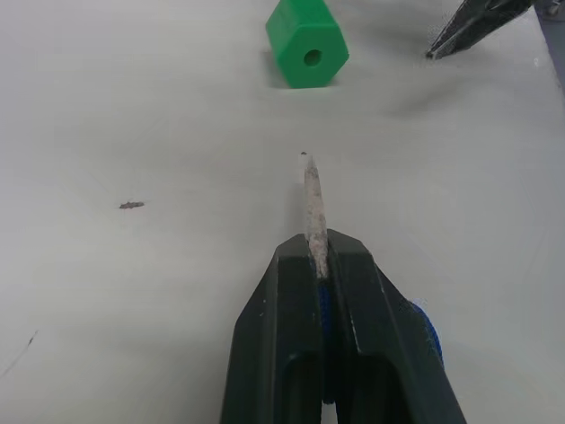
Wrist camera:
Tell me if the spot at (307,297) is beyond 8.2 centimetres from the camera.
No
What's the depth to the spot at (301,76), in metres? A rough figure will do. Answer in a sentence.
The spot at (301,76) sits 0.16 metres from the camera.
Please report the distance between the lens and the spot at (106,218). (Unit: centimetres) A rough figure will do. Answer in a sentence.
The distance between the lens and the spot at (106,218) is 12 centimetres.
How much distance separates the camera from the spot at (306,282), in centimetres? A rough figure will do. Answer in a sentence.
The spot at (306,282) is at a depth of 7 centimetres.
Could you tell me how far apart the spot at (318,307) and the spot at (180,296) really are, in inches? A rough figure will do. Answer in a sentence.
The direct distance between the spot at (318,307) and the spot at (180,296) works out to 2 inches.
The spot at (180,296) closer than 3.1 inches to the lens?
No
